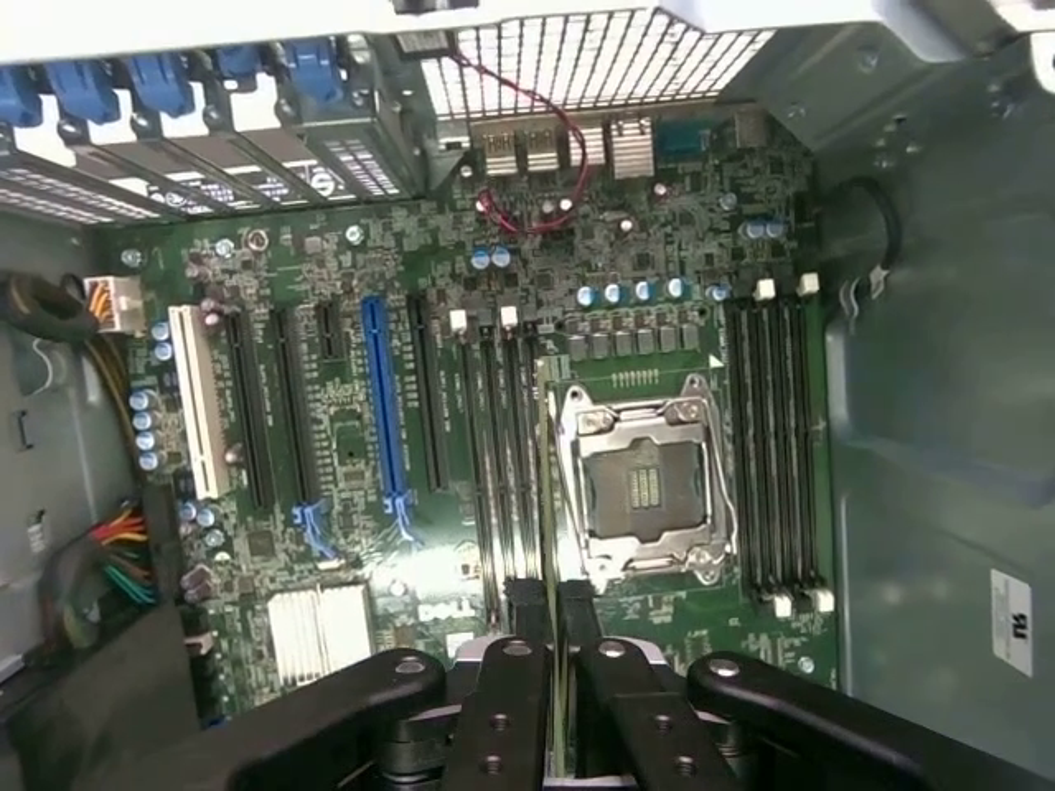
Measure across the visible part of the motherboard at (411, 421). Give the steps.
True span ≈ 31.5 cm
Endpoints: (138, 440), (823, 393)
Apparent span = √((823 − 138)² + (440 − 393)²) = 687 px
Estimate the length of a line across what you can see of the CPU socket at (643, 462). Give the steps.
True span ≈ 8.2 cm
Endpoints: (637, 401), (654, 572)
Apparent span = √((654 − 637)² + (572 − 401)²) = 172 px
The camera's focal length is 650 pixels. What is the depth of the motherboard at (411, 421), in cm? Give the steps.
Distance from the camera = focal length × true span ÷ apparent span = 650 × 31.5 ÷ 687 = 29.8 cm
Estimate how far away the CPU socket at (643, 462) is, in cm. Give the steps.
Distance from the camera = focal length × true span ÷ apparent span = 650 × 8.2 ÷ 172 = 31.0 cm
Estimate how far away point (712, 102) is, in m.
0.258
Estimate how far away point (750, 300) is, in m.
0.296
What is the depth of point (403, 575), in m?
0.307
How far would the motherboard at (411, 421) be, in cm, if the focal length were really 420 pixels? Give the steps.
Distance from the camera = focal length × true span ÷ apparent span = 420 × 31.5 ÷ 687 = 19.3 cm
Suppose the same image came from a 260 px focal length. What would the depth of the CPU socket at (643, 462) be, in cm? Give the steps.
Distance from the camera = focal length × true span ÷ apparent span = 260 × 8.2 ÷ 172 = 12.4 cm
